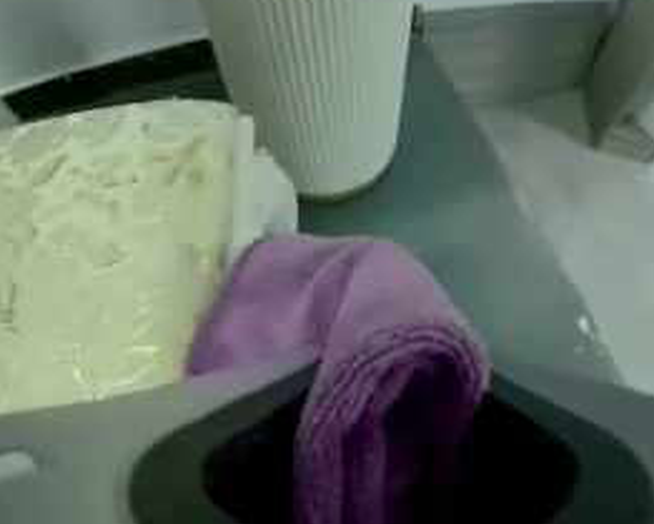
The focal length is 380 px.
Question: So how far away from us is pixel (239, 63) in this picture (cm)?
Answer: Looks like 41.3 cm.

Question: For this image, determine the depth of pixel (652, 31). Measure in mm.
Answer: Approximately 632 mm.

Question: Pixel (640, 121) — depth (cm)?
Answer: Estimated at 88.3 cm.

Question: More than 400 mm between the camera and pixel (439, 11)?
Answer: yes

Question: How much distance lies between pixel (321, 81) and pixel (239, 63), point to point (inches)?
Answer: About 4.1 in.

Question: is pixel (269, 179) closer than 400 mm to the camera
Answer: yes

